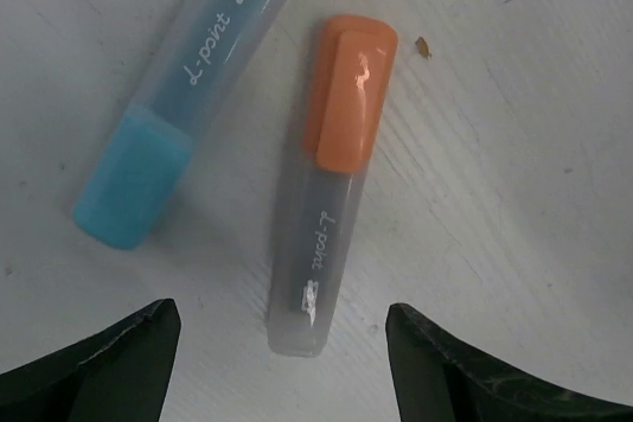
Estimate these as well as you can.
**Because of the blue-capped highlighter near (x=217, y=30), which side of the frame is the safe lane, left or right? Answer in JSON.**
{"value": "right"}

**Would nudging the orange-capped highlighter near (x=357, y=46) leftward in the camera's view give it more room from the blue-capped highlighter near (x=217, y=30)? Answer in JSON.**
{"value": "no"}

